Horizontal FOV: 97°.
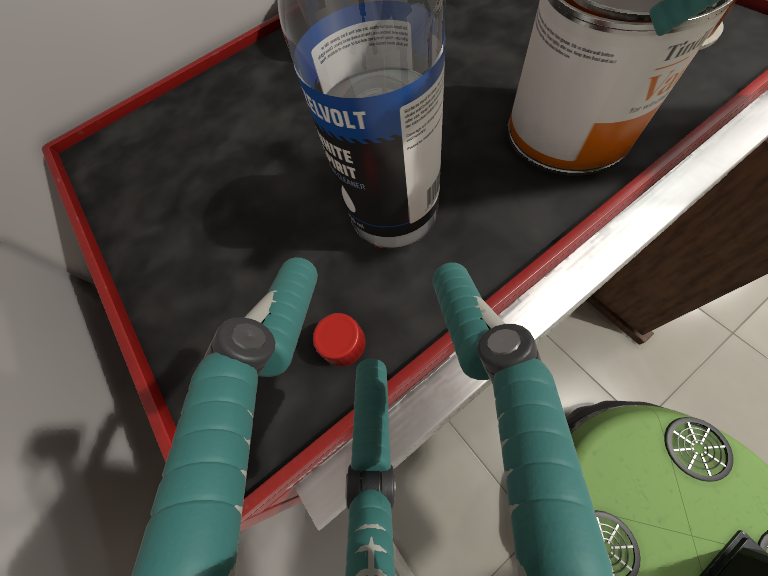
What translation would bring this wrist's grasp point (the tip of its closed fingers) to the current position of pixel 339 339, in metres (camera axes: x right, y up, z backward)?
(-0.027, -0.021, -0.104)

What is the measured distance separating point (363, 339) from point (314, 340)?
3.6 cm

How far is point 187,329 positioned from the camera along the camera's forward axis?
0.902ft

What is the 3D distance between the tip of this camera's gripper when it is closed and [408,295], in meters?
0.137

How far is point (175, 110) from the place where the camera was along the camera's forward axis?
395 millimetres

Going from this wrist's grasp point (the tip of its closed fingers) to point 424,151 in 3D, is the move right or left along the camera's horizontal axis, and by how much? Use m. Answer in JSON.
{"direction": "right", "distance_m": 0.027}

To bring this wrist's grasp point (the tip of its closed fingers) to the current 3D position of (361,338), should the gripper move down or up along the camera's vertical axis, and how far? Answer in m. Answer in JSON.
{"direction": "down", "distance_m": 0.021}

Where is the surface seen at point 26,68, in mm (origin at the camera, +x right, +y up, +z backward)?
(-361, 222, -341)

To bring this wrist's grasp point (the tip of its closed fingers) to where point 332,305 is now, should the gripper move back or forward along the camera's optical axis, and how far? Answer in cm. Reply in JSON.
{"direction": "forward", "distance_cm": 13.9}

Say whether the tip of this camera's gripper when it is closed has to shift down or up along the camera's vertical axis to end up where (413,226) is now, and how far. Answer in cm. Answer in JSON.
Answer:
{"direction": "up", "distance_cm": 6.1}

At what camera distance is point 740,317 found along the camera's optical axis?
112.5 centimetres

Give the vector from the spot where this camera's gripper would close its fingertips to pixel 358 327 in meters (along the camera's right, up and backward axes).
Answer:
(-0.014, -0.013, -0.107)

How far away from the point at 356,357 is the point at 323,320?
36 millimetres

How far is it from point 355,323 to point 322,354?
31mm

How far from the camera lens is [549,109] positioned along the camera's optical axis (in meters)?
0.252

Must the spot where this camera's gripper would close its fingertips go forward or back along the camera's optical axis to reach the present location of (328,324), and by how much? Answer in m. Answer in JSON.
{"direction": "forward", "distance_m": 0.109}

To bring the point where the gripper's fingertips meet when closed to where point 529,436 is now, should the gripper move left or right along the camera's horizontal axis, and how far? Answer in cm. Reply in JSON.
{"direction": "right", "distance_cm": 3.2}

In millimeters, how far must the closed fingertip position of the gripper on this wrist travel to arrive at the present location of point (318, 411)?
135

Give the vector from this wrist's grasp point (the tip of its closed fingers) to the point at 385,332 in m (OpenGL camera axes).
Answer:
(0.005, -0.019, -0.124)

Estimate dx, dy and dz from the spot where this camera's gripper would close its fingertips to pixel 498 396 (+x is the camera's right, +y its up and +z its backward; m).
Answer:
(0.030, -0.010, 0.052)
